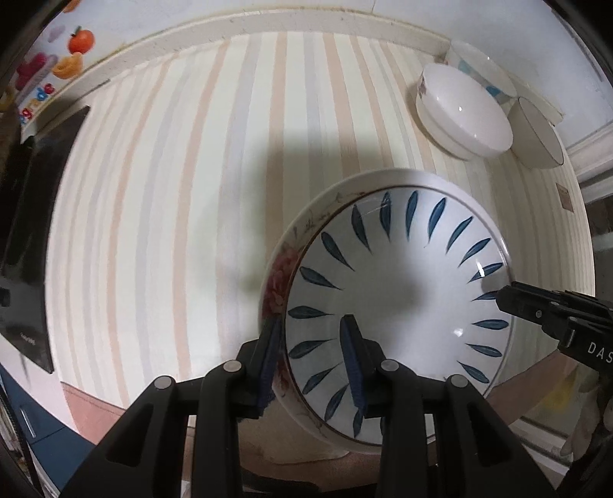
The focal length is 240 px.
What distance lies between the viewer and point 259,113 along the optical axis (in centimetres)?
21.8

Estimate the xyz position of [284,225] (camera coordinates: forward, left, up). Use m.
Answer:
(0.205, 0.021, 0.030)

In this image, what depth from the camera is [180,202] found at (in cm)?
20.2

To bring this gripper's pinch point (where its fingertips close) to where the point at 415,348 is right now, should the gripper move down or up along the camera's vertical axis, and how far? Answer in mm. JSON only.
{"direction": "down", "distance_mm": 33}

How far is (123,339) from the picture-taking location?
0.593 ft

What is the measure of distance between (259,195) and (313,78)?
173 mm

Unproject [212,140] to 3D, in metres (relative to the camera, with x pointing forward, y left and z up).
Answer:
(0.212, 0.102, 0.126)

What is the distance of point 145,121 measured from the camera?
0.695 ft

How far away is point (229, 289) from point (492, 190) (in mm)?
332

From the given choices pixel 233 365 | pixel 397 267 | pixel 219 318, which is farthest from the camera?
pixel 219 318

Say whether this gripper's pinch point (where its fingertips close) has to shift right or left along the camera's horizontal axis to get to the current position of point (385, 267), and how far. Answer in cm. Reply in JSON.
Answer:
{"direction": "right", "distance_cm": 5.3}

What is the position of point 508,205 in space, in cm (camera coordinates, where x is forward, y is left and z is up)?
(23.1, -27.1, 7.4)

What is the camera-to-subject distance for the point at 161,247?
0.643ft

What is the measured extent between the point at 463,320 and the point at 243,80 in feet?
1.140

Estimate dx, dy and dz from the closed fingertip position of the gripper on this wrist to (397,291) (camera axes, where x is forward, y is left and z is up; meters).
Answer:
(0.028, -0.063, 0.012)

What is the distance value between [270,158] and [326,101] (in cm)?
10.1

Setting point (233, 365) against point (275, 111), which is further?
point (275, 111)

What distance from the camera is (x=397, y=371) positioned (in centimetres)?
7.1

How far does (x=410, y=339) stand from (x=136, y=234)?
0.885ft

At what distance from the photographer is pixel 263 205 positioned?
207mm

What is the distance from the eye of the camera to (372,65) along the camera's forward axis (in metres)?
0.241

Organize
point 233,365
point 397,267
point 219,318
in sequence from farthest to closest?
point 219,318
point 397,267
point 233,365

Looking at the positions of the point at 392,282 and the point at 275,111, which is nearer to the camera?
the point at 392,282

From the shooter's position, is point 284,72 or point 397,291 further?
point 284,72

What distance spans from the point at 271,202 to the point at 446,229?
0.149m

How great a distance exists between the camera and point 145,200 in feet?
0.656

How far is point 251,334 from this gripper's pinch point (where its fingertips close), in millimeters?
85
